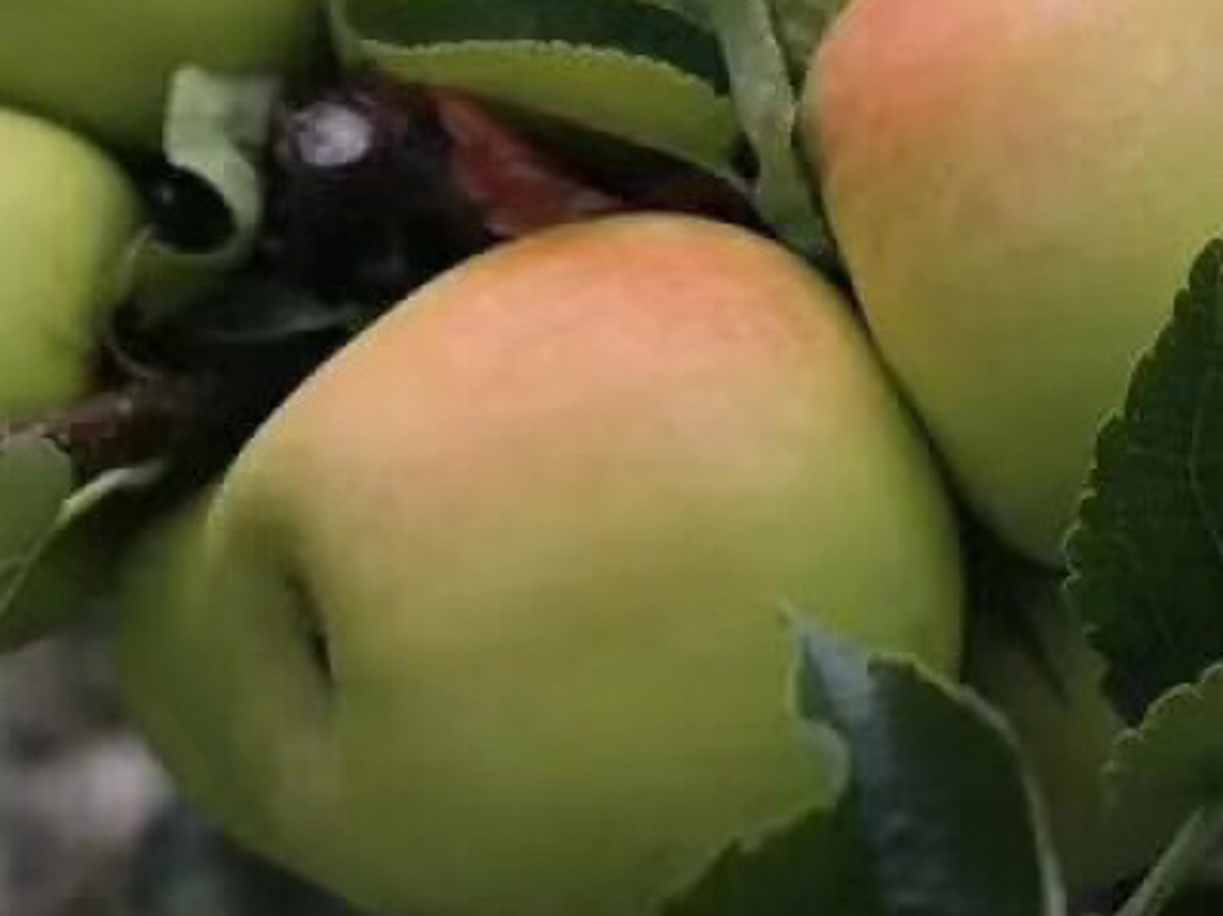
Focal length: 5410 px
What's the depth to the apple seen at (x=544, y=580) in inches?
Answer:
18.7
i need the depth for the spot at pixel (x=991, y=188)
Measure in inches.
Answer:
19.2
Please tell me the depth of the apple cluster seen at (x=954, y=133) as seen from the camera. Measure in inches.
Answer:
19.4
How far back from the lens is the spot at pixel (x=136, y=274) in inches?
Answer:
21.5
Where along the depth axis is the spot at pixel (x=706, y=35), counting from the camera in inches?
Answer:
21.0
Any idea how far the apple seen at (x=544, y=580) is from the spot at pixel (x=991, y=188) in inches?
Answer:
2.1
